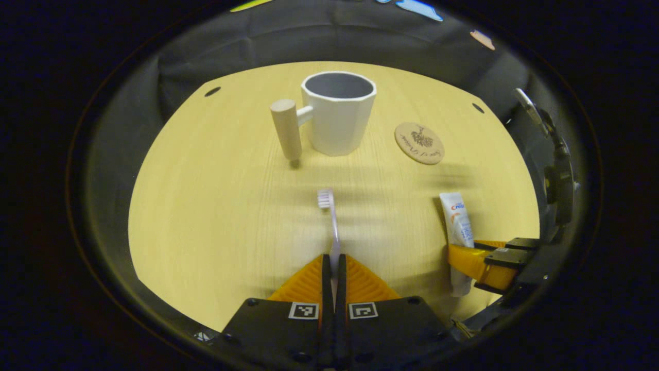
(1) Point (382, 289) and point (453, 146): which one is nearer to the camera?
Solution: point (382, 289)
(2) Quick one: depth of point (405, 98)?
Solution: About 12 in from the camera.
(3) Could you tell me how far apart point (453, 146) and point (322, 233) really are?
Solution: About 13 in.
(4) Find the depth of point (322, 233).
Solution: Approximately 7 in.
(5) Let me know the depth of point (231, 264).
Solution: Somewhere near 6 in.
